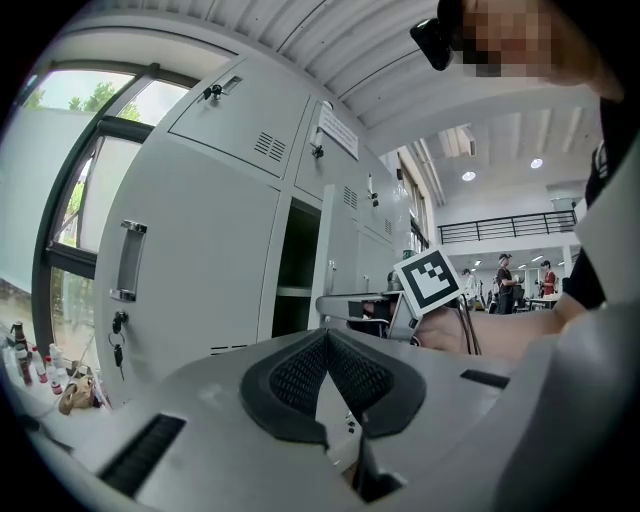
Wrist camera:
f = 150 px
Can you measure pixel x=252, y=131 to pixel x=409, y=317 in meters? Return JSON. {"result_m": 0.441}
From the camera, how far is pixel x=409, y=317 in meters? Return JSON. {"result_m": 0.144}
Is the distance from the camera to pixel x=221, y=219 greater than the distance to pixel x=405, y=289? Return JSON. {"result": true}
How far are pixel x=221, y=219 and pixel x=405, y=289 from each other in meters? Return JSON. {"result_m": 0.286}
How far away does pixel x=385, y=130 sit from the point where this was shot in meters? Return JSON. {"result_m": 1.241}
Estimate depth: pixel x=316, y=170. I need it in meters. Return JSON. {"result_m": 0.384}
Please determine whether pixel x=252, y=131 is closer to the camera than pixel x=435, y=139. Return JSON. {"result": true}
